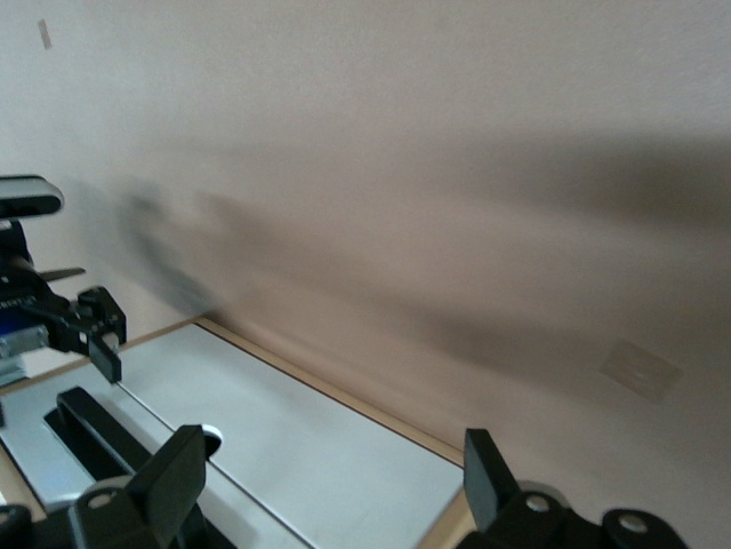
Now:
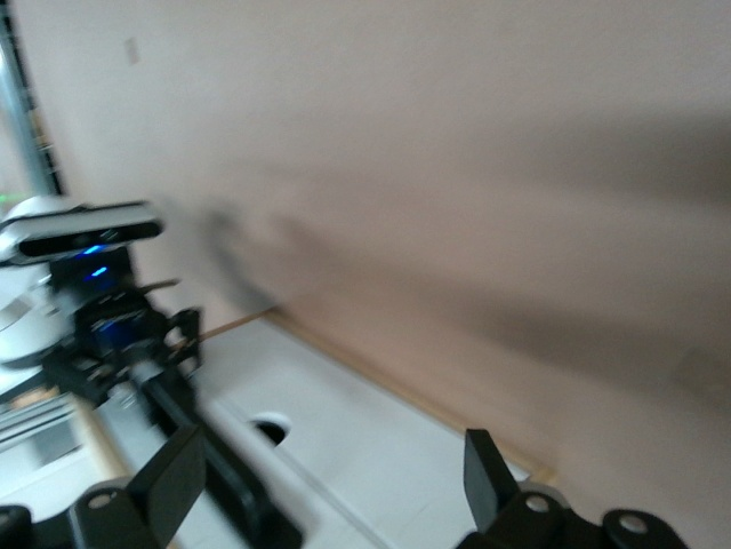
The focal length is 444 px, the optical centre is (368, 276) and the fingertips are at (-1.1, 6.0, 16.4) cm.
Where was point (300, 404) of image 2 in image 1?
[235, 412]
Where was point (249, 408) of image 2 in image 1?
[177, 418]
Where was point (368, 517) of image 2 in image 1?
[307, 528]
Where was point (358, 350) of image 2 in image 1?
[297, 355]
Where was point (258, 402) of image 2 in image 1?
[187, 411]
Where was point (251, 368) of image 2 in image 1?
[179, 376]
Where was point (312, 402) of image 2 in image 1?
[247, 409]
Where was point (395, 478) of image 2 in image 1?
[337, 485]
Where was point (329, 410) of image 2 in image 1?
[266, 417]
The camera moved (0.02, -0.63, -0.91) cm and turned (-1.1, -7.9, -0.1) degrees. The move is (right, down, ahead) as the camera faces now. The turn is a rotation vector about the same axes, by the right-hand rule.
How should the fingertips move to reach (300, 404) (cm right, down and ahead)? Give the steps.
Same point in image 1: (235, 412)
Lens distortion: small
Without the rotation = (235, 412) rotated by (1.1, 7.9, 0.1) degrees = (300, 399)
Disparity in y = 399 - 404 = -5 px, too small to triangulate
Depth by eye ≈ 35.1 cm
Right of the camera = (x - centre x) * depth / focal length = (300 - 368) * 35.1 / 444 = -5.4 cm
Down from the camera = (y - centre y) * depth / focal length = (404 - 276) * 35.1 / 444 = 10.1 cm
From the fingertips = (right, down, depth) - fingertips = (-5.4, 10.1, 35.1) - (-1.1, 6.0, 16.4) = (-4.3, 4.1, 18.7) cm
Between the fingers? no
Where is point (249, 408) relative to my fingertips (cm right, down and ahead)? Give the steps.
Same point in image 1: (177, 418)
Lens distortion: small
Without the rotation = (177, 418) rotated by (1.1, 7.9, 0.1) degrees = (247, 402)
Disparity in y = 402 - 408 = -6 px, too small to triangulate
Depth by eye ≈ 34.8 cm
Right of the camera = (x - centre x) * depth / focal length = (249 - 368) * 34.8 / 444 = -9.3 cm
Down from the camera = (y - centre y) * depth / focal length = (408 - 276) * 34.8 / 444 = 10.3 cm
From the fingertips = (right, down, depth) - fingertips = (-9.3, 10.3, 34.8) - (-1.1, 6.0, 16.4) = (-8.2, 4.3, 18.4) cm
Between the fingers? no
